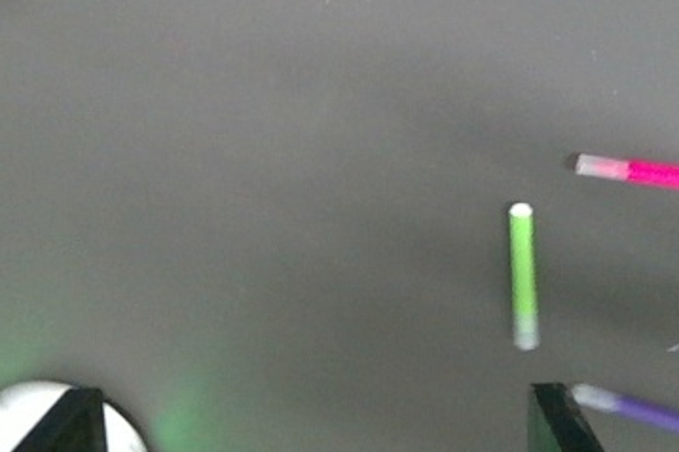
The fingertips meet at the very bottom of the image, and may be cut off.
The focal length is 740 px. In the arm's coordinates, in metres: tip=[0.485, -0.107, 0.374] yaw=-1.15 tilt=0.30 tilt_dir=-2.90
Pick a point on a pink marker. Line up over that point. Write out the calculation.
Pink marker: at (666, 175)
Where the gripper would land: (379, 40)
Gap right in the picture ~ 0.212 m
Gap up in the picture ~ -0.104 m
Picture right, in the arm's axes = (cos(yaw), sin(yaw)) = (cos(-1.15), sin(-1.15)) = (0.408, -0.913)
Picture up, in the arm's axes = (-sin(yaw), cos(yaw)) = (0.913, 0.408)
Move = gap right * picture right + gap up * picture up = 0.212 * (0.408, -0.913) + (-0.104) * (0.913, 0.408) = (-0.008, -0.236) m
Goal = tip + move = (0.485, -0.107) + (-0.008, -0.236) = (0.477, -0.343) m
Distance to move = sqrt((-0.008)**2 + (-0.236)**2) = 0.236 m
Lined up to begin with (within 0.02 m)? 0.236 >= 0.02, so no
